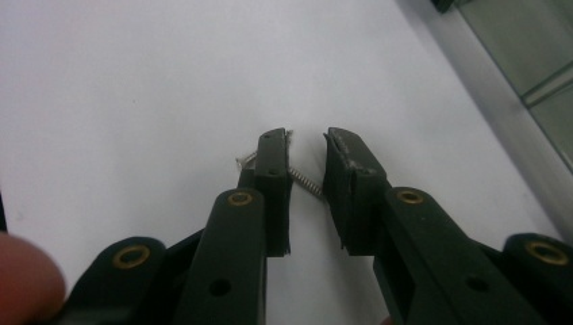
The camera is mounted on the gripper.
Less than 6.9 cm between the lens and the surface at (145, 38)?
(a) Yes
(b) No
b
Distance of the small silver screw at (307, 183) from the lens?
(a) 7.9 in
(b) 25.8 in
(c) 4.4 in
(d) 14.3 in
c
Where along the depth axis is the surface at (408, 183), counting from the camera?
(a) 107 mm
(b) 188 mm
a
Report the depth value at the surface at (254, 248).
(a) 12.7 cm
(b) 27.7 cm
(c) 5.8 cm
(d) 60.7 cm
c
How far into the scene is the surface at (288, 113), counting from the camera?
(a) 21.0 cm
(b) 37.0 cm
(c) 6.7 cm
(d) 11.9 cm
d
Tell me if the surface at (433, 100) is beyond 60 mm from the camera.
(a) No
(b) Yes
b
